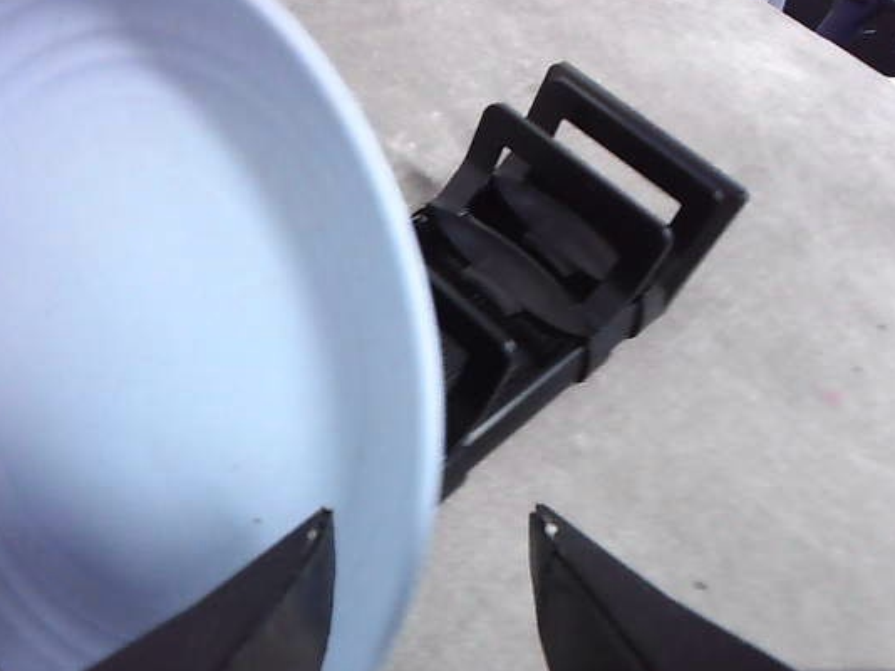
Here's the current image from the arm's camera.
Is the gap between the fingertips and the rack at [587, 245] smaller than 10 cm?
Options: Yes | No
No
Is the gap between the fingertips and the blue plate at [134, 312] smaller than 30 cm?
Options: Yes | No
Yes
